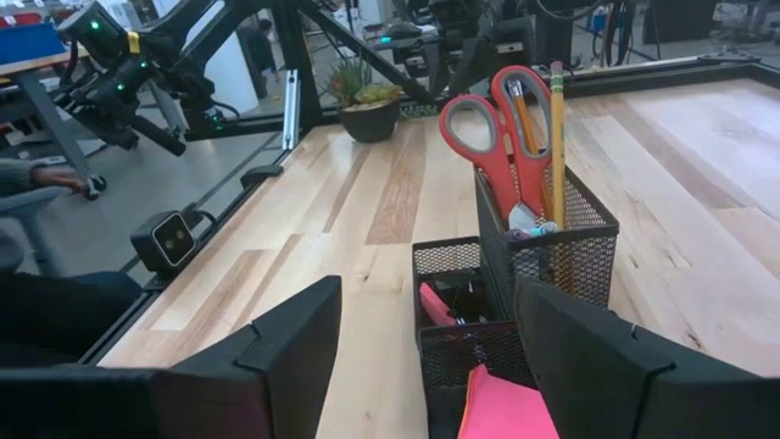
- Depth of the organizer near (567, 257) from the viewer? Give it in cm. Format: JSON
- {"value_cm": 19.2}
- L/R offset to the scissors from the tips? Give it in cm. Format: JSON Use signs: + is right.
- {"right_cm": 5.3}
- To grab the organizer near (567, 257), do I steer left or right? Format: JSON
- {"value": "right"}
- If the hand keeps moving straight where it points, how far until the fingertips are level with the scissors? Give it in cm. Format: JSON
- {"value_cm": 16.1}
